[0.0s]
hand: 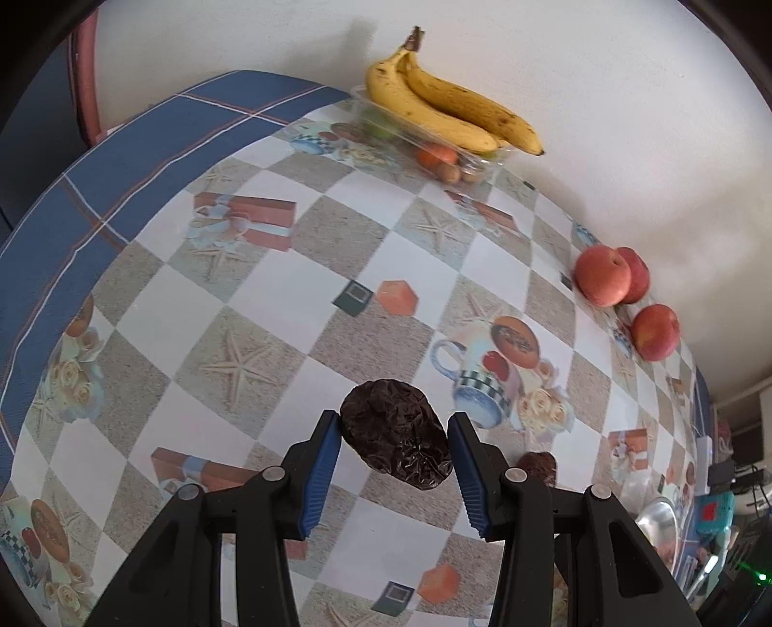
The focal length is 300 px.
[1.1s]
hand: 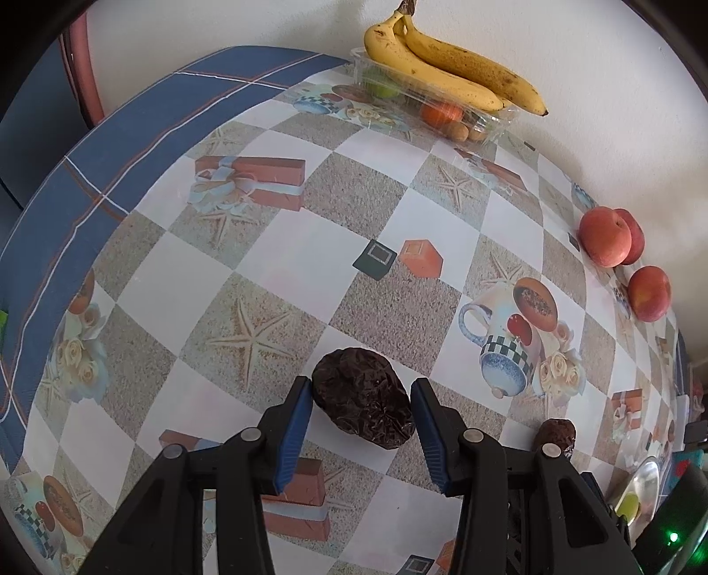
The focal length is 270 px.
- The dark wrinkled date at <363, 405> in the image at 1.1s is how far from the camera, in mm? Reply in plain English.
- That's 98 millimeters.
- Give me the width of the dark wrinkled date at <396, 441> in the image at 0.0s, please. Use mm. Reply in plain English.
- 33 millimeters wide.
